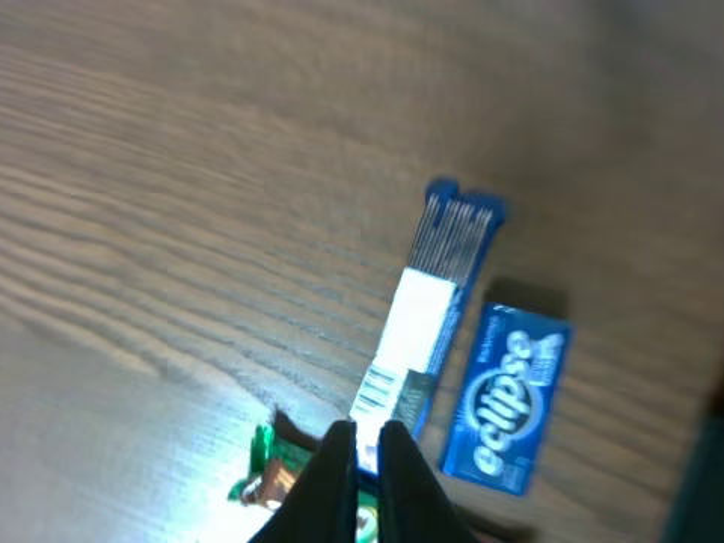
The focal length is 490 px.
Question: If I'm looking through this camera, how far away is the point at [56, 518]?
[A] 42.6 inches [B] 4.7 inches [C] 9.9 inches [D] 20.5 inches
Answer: [C]

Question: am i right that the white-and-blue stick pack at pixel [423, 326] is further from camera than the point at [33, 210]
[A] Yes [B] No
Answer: [B]

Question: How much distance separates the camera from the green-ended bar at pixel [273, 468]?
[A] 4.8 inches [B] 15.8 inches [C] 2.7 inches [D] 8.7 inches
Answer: [D]

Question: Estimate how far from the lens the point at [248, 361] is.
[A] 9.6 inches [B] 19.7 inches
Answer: [A]

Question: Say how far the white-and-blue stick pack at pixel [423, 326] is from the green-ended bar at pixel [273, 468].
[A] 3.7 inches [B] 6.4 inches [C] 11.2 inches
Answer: [A]

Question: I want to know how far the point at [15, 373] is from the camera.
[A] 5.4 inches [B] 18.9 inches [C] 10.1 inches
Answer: [C]

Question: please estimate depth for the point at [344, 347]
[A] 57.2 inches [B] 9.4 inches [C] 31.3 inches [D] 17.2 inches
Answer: [B]

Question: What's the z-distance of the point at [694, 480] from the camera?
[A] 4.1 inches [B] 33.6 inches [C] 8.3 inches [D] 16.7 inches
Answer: [C]

